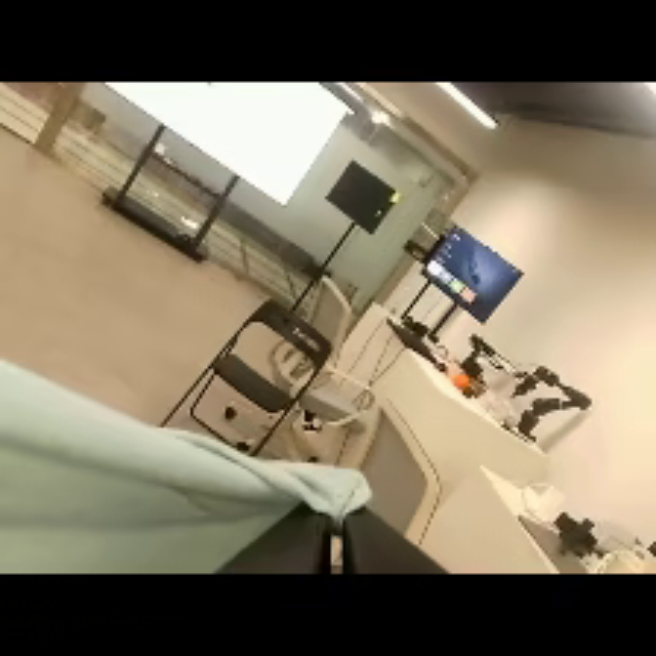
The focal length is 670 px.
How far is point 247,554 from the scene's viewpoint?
121 millimetres

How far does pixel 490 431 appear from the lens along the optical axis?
6.818 feet

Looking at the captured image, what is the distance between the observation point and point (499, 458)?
82.24 inches
